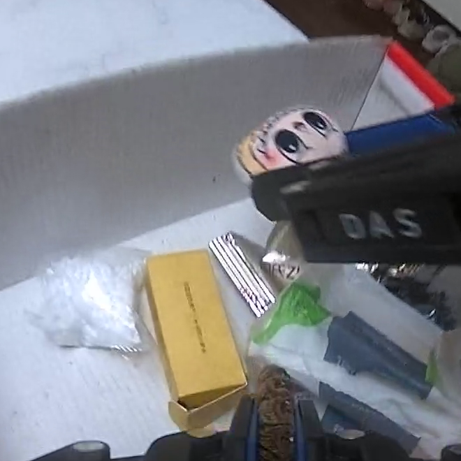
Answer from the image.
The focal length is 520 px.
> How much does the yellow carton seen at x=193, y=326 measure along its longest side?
7.9 cm
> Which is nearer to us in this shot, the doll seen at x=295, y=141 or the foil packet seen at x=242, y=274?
the doll
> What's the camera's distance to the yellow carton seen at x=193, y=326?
22.4 cm
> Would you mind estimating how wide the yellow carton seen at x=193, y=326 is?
3.2 cm
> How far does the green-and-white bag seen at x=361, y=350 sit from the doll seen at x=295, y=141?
8.4 cm
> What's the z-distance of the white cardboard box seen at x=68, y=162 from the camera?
20.5 cm
